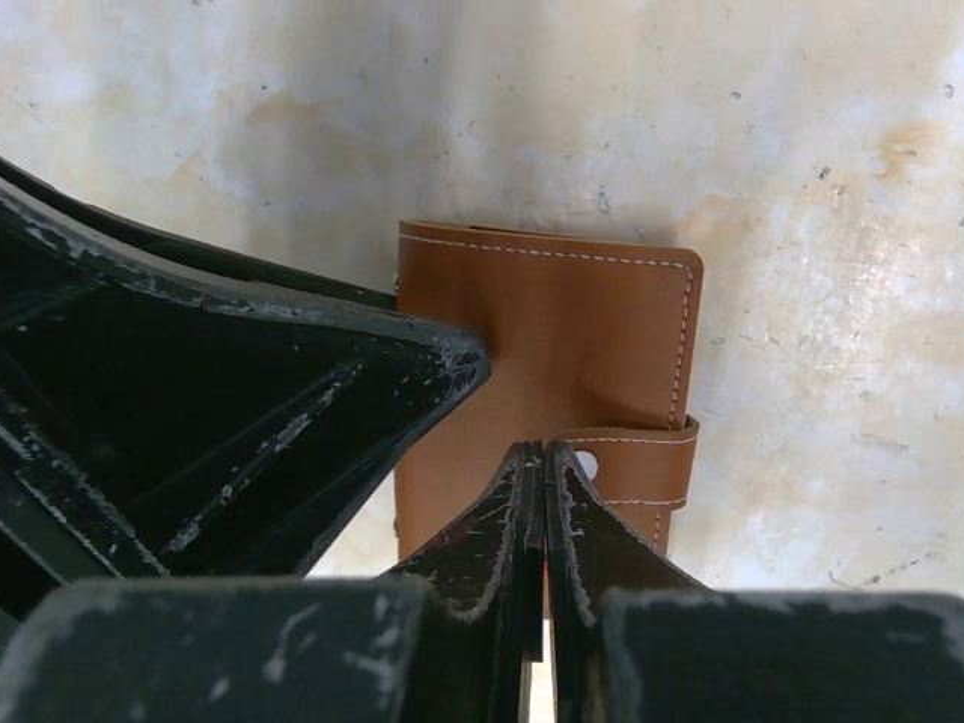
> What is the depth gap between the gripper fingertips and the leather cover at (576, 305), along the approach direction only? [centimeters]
Estimated 3.2 cm.
